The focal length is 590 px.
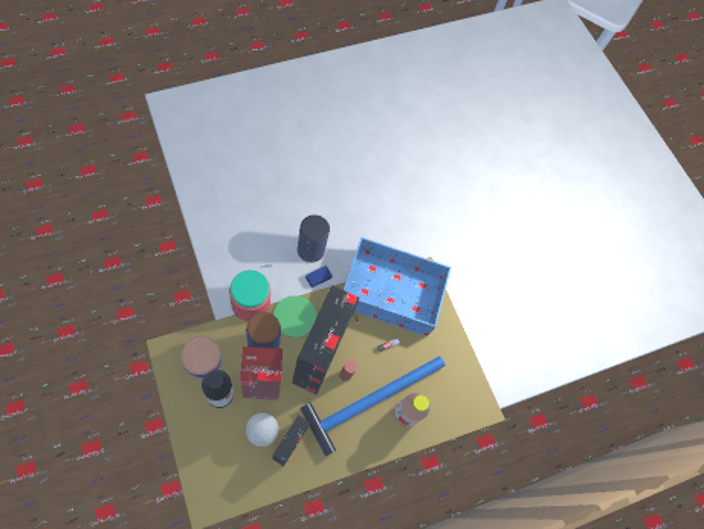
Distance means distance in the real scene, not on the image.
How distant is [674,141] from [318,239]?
186.8 cm

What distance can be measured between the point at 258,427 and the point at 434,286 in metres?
0.526

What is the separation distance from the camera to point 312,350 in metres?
1.071

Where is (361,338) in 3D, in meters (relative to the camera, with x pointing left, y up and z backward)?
(-0.020, -0.167, -1.323)

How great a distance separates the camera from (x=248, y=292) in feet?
4.008

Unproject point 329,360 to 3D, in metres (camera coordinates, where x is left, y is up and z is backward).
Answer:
(0.042, -0.175, -1.069)

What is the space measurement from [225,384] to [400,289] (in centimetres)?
47.7

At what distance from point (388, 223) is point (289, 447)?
59.4 cm

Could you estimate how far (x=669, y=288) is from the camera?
1486mm

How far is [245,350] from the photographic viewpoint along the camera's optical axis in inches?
42.78

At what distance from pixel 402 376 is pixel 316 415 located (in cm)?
20.5

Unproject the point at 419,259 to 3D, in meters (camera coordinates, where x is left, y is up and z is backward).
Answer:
(-0.151, 0.011, -1.348)

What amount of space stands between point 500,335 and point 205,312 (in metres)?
0.988

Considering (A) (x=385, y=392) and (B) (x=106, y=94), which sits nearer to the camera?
(A) (x=385, y=392)

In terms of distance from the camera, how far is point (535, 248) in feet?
4.854

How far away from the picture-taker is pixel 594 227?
1.528 metres

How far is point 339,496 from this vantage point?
1753 mm

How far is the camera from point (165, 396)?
1209mm

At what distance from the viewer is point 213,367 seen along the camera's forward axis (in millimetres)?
1214
